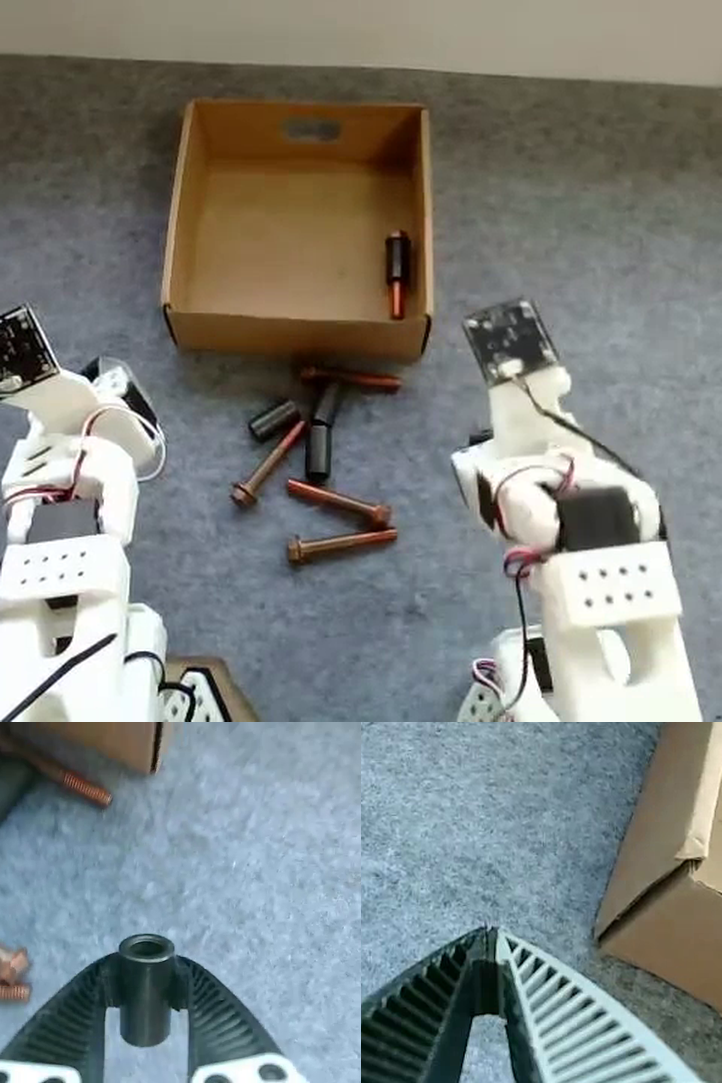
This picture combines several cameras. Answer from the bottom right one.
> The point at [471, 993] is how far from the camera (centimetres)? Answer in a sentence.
The distance between the lens and the point at [471, 993] is 11.8 centimetres.
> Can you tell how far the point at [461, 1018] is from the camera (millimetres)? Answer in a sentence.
The camera sees the point at [461, 1018] at a depth of 112 millimetres.
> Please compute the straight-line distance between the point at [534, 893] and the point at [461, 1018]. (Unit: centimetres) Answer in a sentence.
The estimated distance from the point at [461, 1018] to the point at [534, 893] is 10.0 centimetres.
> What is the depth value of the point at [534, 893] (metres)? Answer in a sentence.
The estimated depth of the point at [534, 893] from the camera is 0.207 metres.
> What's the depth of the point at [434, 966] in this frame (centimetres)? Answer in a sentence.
From the viewpoint of this photo, the point at [434, 966] is 11.3 centimetres away.
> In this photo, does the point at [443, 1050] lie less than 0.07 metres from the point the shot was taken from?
no
